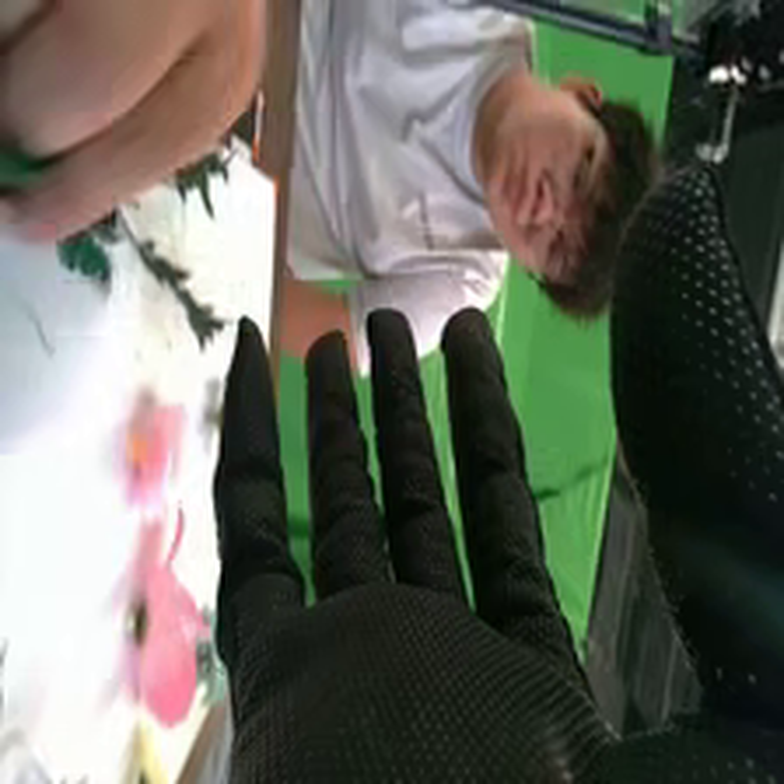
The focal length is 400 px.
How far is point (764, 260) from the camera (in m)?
2.205
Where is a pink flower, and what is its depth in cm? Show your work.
Location: (166, 628)
Endpoints: (134, 619), (204, 625)
Size in pixels = √((204 − 134)² + (625 − 619)²) = 70 px
Real size ≈ 4.5 cm
Distance from the camera = focal length × real size / size in pixels = 400 × 4.5 / 70 = 25.7 cm
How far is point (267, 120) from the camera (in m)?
0.408
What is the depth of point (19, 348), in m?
0.158
